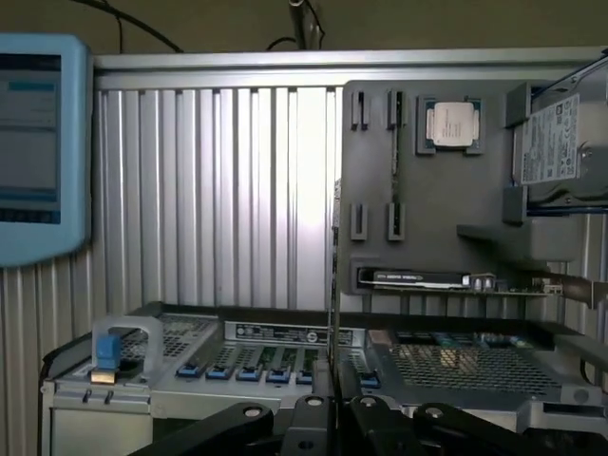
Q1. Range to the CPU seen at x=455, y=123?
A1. 353 mm

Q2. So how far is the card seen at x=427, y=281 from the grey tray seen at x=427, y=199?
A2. 102 mm

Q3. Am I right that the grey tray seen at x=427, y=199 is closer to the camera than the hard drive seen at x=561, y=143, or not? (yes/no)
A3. no

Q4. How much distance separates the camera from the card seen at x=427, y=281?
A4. 304 mm

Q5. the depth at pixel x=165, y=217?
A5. 399 mm

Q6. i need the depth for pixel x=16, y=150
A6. 371 mm

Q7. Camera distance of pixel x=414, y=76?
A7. 374 mm

